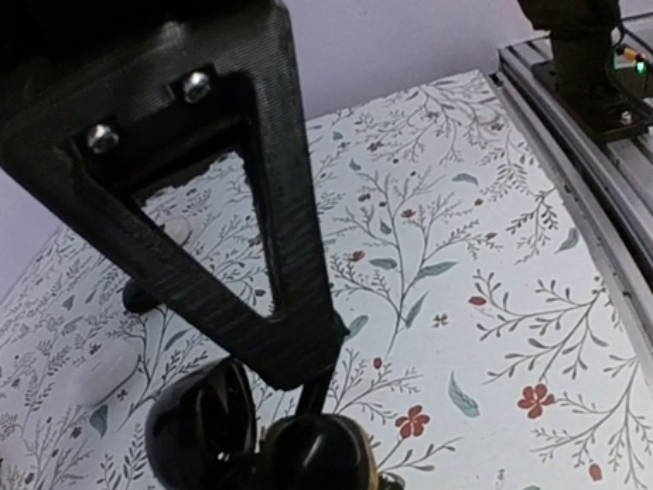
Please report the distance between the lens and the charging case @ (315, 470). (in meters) 0.071 meters.
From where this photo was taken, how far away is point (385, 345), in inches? 11.0 inches.
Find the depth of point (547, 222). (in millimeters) 307 millimeters.
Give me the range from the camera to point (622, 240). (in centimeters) 28.1 centimeters.
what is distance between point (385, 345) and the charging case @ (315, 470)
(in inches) 8.4 inches.
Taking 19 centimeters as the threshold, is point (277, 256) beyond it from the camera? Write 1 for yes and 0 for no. 0
